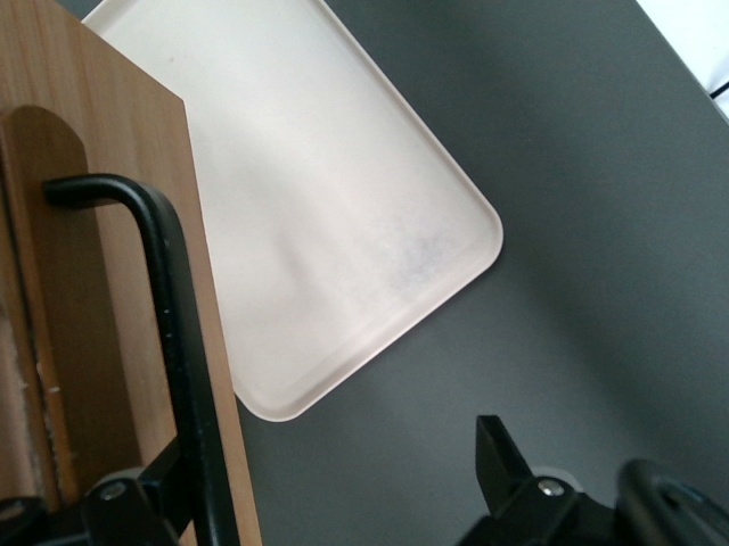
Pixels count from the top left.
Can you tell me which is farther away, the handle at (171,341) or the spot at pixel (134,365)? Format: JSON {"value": "spot at pixel (134,365)"}
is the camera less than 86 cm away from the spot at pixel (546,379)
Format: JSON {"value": true}
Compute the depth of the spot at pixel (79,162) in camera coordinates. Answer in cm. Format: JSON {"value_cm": 14}
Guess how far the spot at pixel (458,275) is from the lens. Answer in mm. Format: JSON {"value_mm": 365}
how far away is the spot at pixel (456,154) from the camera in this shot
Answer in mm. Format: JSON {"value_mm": 361}
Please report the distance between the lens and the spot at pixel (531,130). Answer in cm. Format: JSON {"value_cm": 35}
